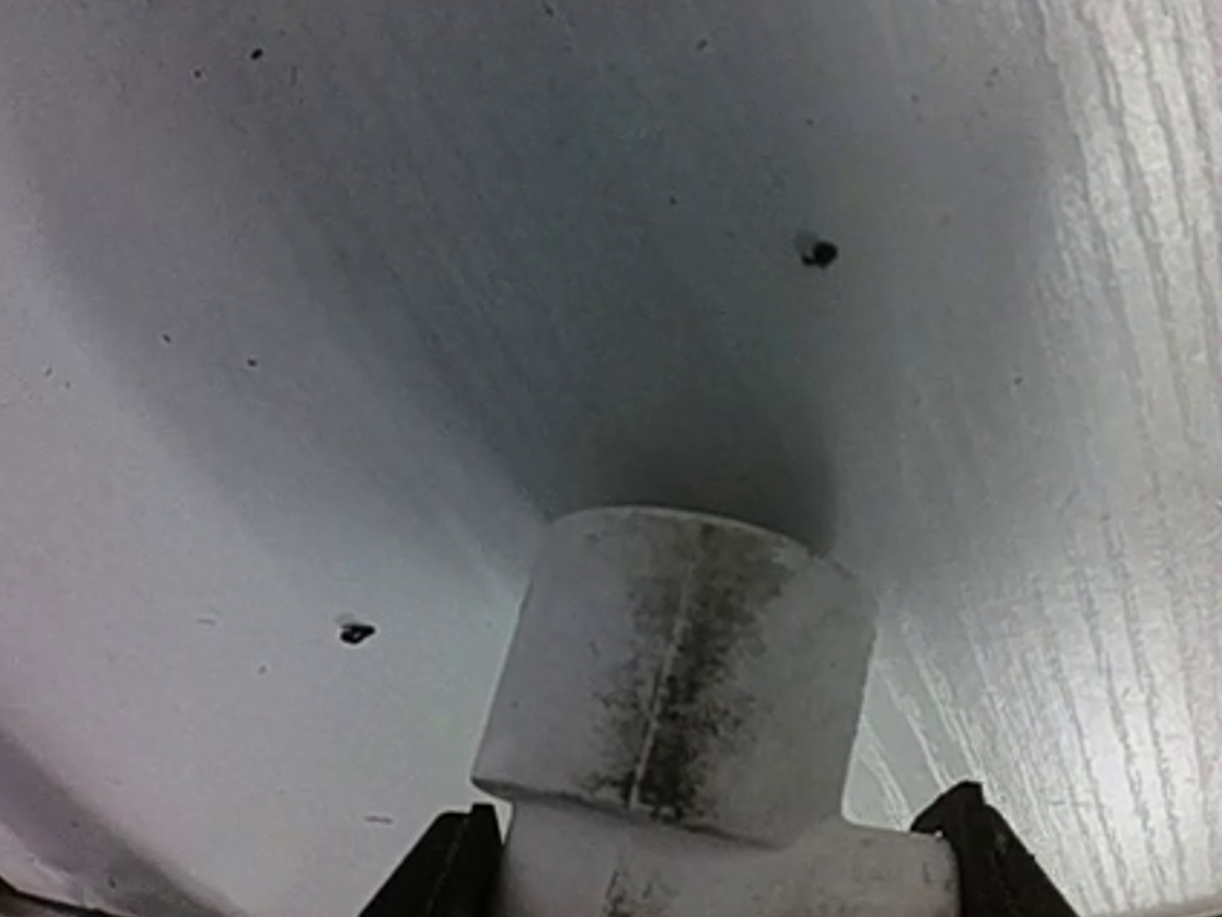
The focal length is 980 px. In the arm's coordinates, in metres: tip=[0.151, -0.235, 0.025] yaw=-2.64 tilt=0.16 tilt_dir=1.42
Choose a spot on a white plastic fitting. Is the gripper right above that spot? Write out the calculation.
White plastic fitting: pixel (696, 909)
Where the gripper would land: (752, 630)
Error right in the picture ≈ -0.002 m
Error up in the picture ≈ 0.013 m (as if seen from straight overhead; perspective puts the point's pixel below the landing spot)
Picture right, in the arm's axes = (cos(yaw), sin(yaw)) = (cos(-2.64), sin(-2.64)) = (-0.877, -0.481)
Picture up, in the arm's axes = (-sin(yaw), cos(yaw)) = (0.481, -0.877)
Move = error right * picture right + error up * picture up = -0.002 * (-0.877, -0.481) + 0.013 * (0.481, -0.877) = (0.008, -0.010) m
New position = tip + move = (0.151, -0.235) + (0.008, -0.010) = (0.159, -0.245) m
Length of the move = sqrt(0.008^2 + (-0.010)^2) = 0.013 m
Lined up (within 0.02 m)? 0.013 < 0.02, so yes
